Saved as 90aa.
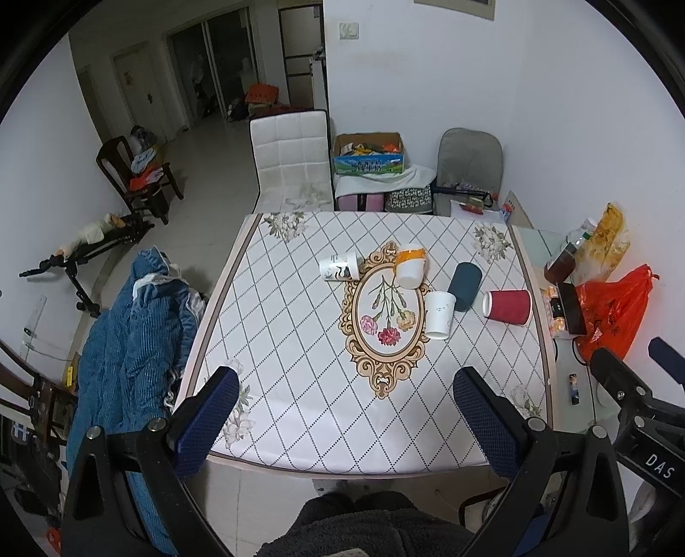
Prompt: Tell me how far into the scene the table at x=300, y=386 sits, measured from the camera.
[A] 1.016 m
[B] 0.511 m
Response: [B]

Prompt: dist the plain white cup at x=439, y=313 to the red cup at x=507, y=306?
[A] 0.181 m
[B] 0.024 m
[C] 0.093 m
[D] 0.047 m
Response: [A]

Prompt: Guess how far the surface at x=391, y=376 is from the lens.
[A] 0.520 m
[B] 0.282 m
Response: [A]

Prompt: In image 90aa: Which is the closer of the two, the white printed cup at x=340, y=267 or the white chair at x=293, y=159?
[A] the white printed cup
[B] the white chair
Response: [A]

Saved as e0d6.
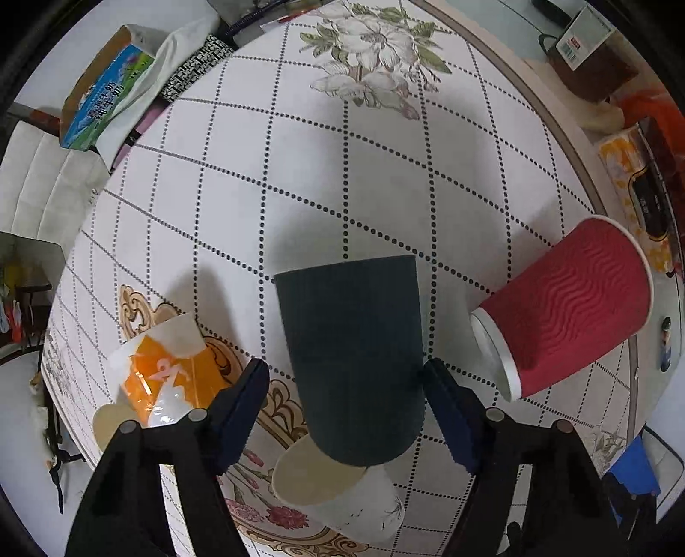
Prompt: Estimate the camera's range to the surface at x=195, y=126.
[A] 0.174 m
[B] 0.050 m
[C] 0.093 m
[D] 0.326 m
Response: [A]

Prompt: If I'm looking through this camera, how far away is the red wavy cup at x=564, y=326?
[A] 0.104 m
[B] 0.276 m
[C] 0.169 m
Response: [A]

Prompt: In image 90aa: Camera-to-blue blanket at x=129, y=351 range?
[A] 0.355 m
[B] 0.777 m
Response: [B]

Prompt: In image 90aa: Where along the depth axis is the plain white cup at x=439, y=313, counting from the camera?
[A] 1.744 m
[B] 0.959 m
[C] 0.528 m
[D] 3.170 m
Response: [C]

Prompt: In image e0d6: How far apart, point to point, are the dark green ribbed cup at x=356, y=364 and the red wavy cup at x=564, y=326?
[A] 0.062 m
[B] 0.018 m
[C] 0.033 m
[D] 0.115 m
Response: [D]

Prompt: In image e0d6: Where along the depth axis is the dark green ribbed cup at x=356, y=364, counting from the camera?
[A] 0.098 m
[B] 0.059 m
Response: [A]

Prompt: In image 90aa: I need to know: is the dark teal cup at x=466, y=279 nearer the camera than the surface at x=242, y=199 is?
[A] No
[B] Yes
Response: [B]

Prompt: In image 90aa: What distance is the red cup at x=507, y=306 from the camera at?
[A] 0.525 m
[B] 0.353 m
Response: [A]

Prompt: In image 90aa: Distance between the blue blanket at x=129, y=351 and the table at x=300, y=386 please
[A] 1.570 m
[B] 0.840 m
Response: [B]

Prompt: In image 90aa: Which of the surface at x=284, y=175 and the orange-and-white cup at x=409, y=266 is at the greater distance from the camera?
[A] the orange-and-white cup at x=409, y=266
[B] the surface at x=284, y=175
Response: [B]

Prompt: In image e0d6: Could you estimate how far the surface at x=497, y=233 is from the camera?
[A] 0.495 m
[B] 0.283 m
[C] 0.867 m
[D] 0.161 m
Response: [D]

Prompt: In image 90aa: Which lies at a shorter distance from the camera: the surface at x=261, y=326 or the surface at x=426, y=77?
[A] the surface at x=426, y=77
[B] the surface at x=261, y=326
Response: [B]

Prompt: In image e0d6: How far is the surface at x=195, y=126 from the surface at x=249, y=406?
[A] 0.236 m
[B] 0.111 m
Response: [A]

